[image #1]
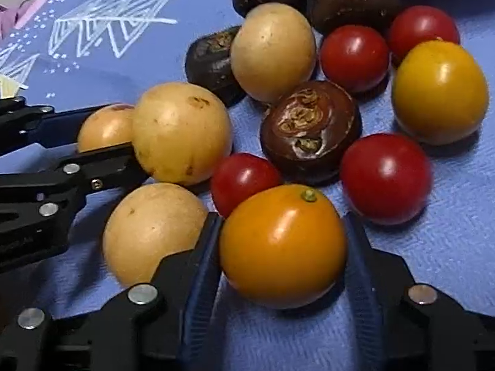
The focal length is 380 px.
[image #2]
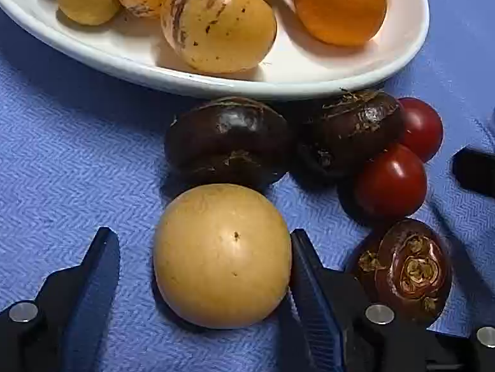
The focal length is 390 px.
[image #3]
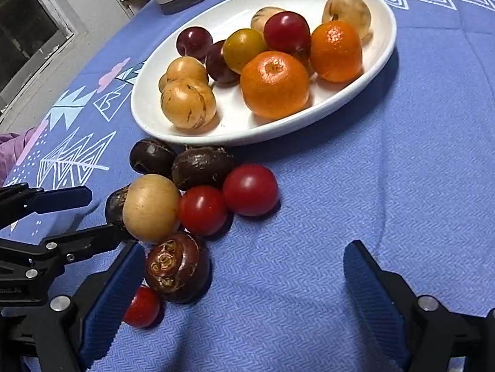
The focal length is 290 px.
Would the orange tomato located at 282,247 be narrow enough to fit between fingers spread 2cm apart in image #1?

No

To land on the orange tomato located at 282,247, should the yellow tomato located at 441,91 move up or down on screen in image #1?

Down

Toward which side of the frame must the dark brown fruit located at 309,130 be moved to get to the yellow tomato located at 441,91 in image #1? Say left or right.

Right

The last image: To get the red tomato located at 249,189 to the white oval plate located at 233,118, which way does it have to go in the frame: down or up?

Up

